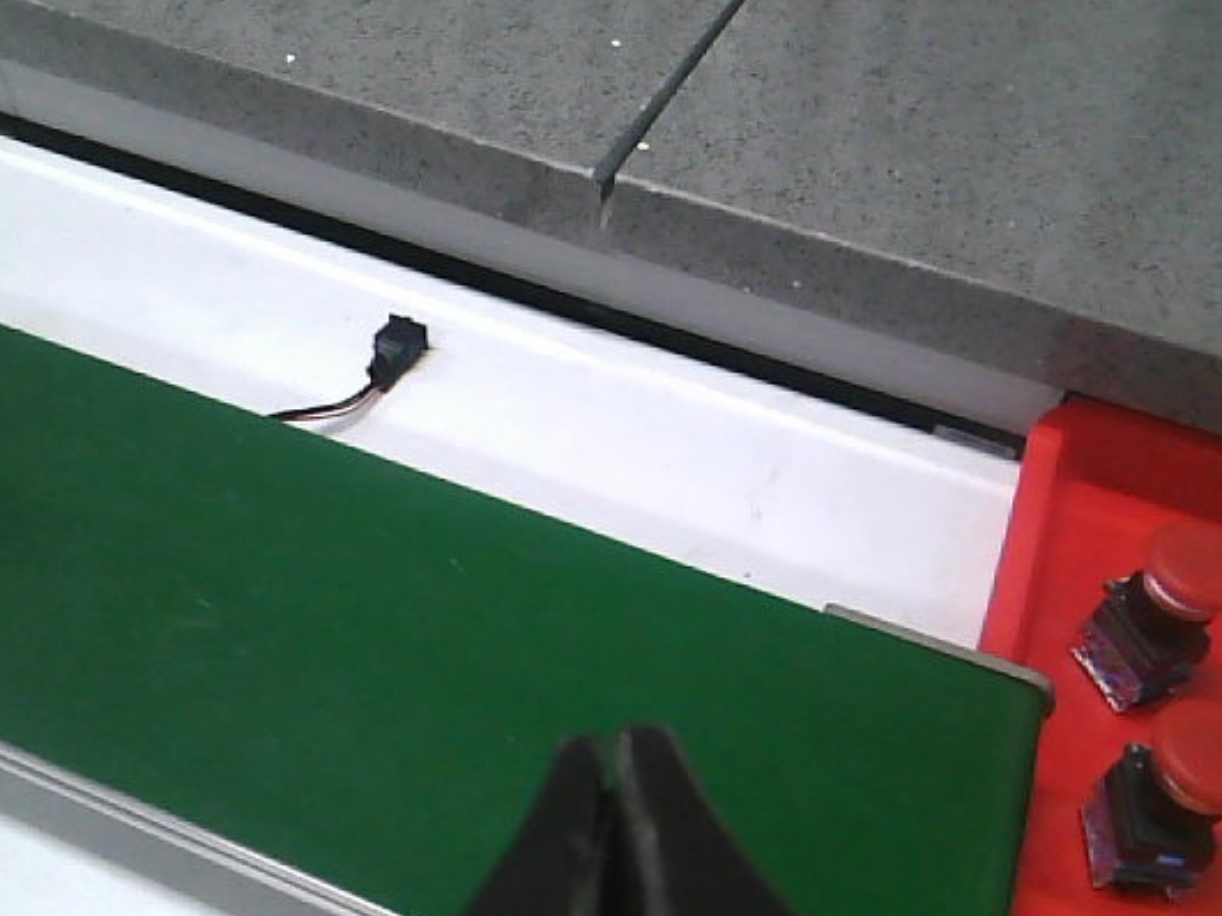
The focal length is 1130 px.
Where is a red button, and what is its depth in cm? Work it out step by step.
Position in the image: (1216, 758)
Edges: (1216, 705), (1216, 813)
Apparent size = 813 − 705 = 108 px
Actual size ≈ 3.4 cm
Depth = focal length × actual size ÷ apparent size = 1130 × 3.4 ÷ 108 = 35.6 cm
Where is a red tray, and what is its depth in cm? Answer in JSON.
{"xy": [1108, 470], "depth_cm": 50.9}
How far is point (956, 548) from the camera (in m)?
0.50
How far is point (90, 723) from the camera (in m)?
0.35
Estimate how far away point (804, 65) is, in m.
0.57
